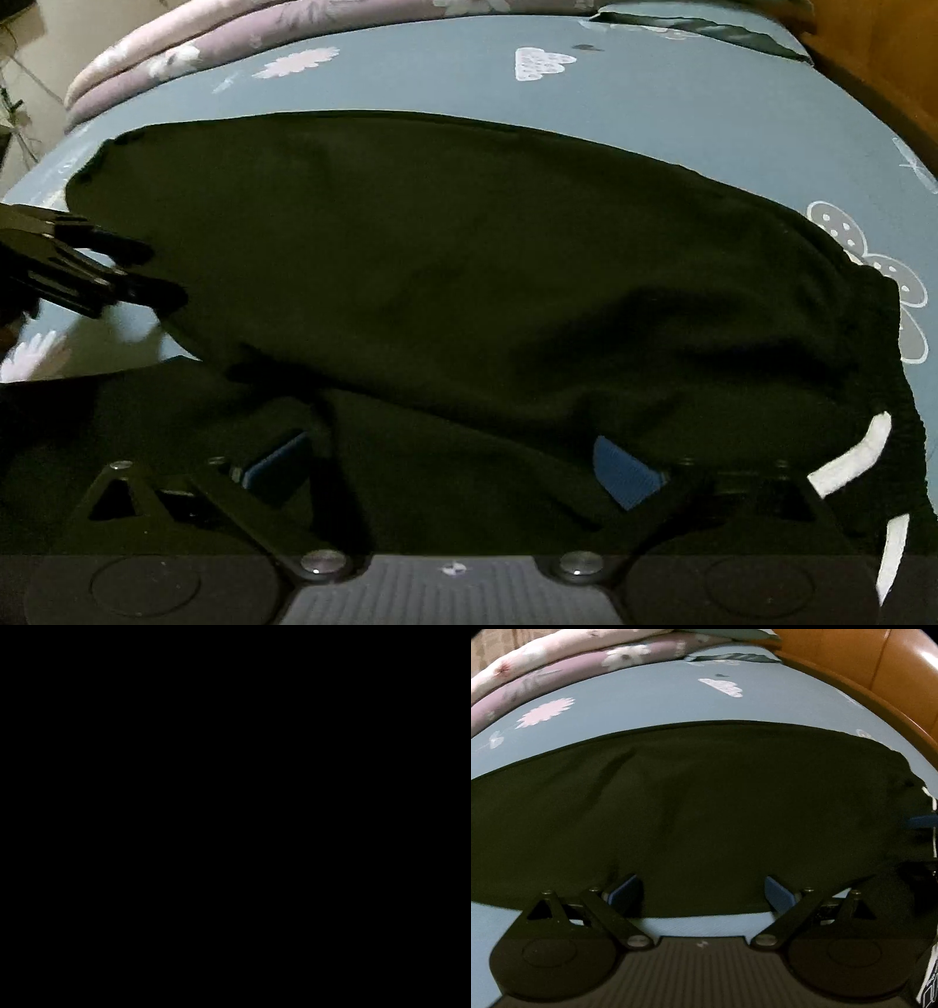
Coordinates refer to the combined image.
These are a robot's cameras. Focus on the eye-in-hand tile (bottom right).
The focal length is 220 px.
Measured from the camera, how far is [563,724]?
11.39 inches

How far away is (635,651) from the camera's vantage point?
1.698ft

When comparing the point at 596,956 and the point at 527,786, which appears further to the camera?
the point at 527,786

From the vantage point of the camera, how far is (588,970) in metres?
0.046

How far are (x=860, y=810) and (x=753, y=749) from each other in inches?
5.66

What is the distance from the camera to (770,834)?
173 mm

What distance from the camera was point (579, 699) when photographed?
1.191 ft

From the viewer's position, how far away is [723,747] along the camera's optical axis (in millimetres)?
239

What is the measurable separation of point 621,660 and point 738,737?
1.918ft

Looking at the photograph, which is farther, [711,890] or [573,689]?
[573,689]

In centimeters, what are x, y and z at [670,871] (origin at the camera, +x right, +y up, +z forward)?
(-2.3, -3.2, 15.1)

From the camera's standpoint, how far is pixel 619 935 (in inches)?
2.51

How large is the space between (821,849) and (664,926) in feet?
0.446

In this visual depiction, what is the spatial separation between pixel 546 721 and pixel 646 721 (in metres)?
0.228

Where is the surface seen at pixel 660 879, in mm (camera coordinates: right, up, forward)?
(-29, -37, 147)

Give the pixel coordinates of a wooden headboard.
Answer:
[880,667]

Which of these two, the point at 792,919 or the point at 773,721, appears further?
the point at 773,721

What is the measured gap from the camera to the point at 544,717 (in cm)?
31.8
